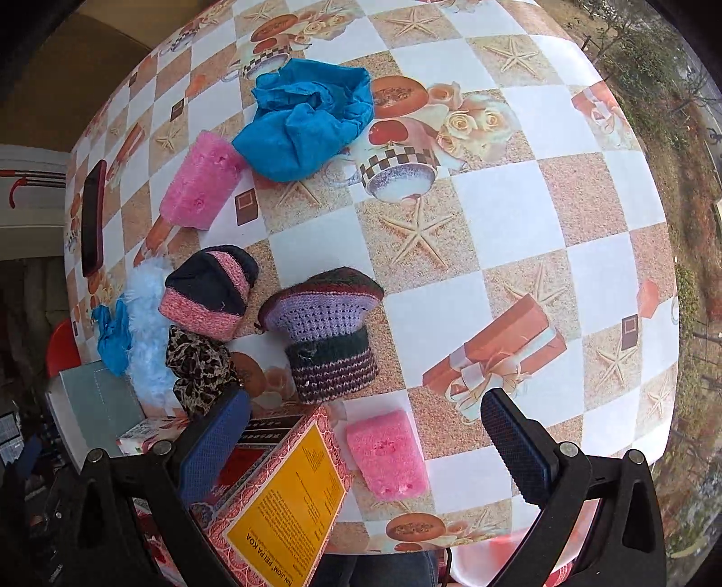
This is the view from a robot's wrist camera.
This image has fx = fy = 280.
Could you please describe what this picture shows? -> A robot gripper reaches over a table with a patterned cloth, on which lie knitted items, pink spongy objects, a bunched blue cloth, some boxes and a phone-like object.
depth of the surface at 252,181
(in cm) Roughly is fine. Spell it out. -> Eighteen centimetres.
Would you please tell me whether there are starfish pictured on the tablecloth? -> Yes, the tablecloth has starfish printed on it.
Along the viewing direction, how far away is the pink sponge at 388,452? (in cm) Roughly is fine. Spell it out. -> Seventeen centimetres.
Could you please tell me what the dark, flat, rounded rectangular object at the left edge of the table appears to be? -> A mobile phone
